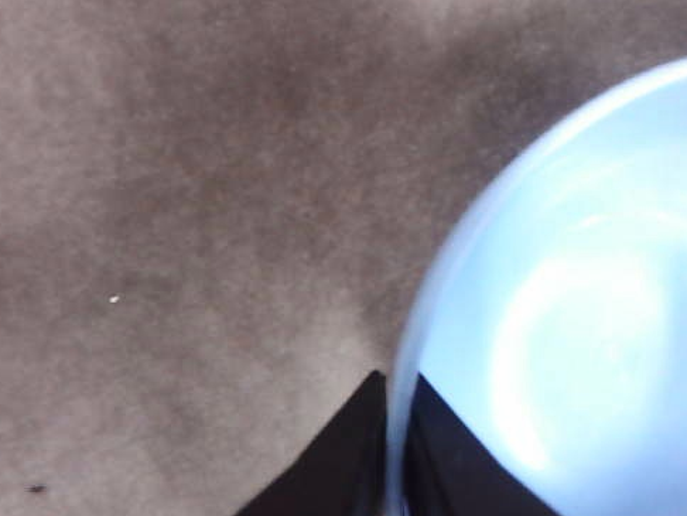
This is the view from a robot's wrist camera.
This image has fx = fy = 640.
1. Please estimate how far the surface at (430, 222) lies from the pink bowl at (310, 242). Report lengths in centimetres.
Pink bowl not found.
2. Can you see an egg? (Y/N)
N.
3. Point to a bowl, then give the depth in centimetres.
(641, 320), 15.2 cm
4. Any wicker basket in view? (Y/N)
N.
